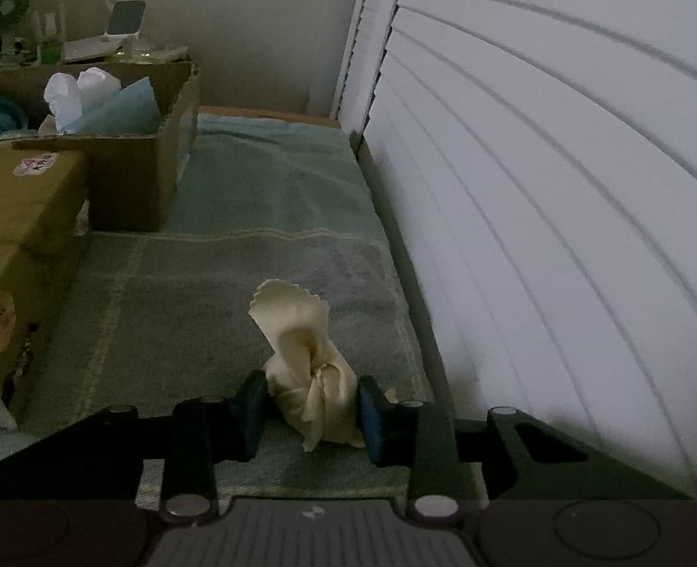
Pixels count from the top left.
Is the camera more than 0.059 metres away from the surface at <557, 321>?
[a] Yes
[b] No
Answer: a
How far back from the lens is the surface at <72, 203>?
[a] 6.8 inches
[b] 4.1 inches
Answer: a
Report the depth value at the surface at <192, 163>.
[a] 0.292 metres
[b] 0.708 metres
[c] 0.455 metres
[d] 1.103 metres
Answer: a
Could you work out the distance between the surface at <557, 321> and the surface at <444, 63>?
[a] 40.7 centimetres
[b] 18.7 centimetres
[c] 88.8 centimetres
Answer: b
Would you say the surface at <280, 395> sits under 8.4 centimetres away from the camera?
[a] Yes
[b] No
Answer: b
